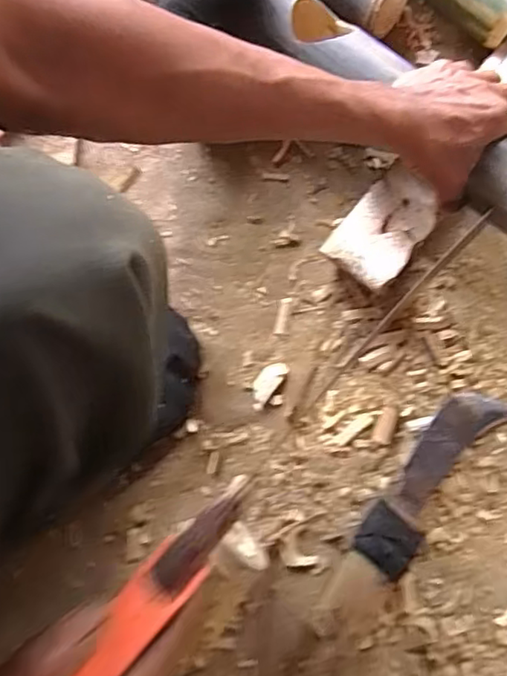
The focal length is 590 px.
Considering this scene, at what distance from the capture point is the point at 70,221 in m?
0.223

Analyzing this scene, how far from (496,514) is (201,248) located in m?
0.371

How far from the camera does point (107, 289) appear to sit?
22.8cm

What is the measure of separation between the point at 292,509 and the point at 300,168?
31.9 centimetres

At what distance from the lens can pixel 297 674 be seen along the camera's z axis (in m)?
0.588

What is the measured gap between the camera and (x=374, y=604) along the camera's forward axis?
0.536 metres

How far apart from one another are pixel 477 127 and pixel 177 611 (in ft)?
1.196

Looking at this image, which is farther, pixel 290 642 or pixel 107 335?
pixel 290 642

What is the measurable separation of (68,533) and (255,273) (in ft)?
0.883

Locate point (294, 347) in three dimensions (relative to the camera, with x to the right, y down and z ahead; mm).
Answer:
(43, 2, 594)

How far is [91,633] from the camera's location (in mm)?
355

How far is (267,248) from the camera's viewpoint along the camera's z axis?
596 mm

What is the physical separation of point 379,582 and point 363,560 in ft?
0.068

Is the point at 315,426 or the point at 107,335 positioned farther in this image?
the point at 315,426

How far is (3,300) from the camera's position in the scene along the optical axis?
8.25 inches

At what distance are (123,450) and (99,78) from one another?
0.599ft

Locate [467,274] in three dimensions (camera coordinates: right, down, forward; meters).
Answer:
(0.209, -0.063, 0.555)

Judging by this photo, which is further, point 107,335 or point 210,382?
point 210,382

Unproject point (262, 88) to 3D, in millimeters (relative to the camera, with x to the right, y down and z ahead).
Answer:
(4, -155, 349)

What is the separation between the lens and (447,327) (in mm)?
559

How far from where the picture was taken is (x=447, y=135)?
16.23 inches
